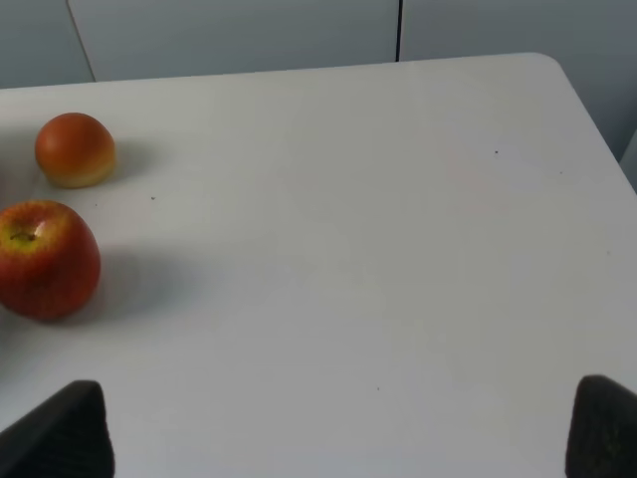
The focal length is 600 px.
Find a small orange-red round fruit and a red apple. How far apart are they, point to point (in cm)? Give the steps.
Small orange-red round fruit: at (75, 149), depth: about 52.5 cm
Red apple: at (45, 259), depth: about 40.7 cm
Gap across the image: about 9.6 cm
Depth gap = 52.5 - 40.7 = 11.8 cm
Distance = sqrt(gap across the image^2 + depth gap^2) = sqrt(9.6^2 + 11.8^2) = 15.2 cm
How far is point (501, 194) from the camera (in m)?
0.524
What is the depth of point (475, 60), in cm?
66.4
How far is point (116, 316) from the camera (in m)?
0.453
